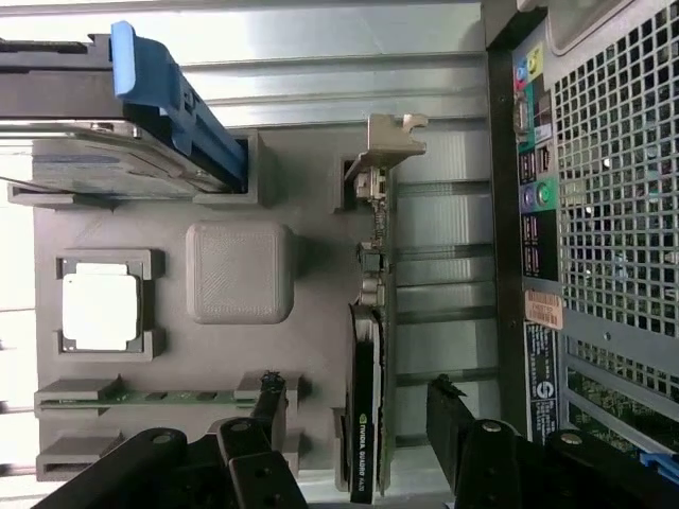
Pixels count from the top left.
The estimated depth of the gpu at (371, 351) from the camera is 18.2cm.
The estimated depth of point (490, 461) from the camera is 8.5cm.
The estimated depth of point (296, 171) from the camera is 25.5cm.
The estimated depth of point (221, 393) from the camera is 24.9cm.
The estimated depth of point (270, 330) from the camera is 25.6cm.
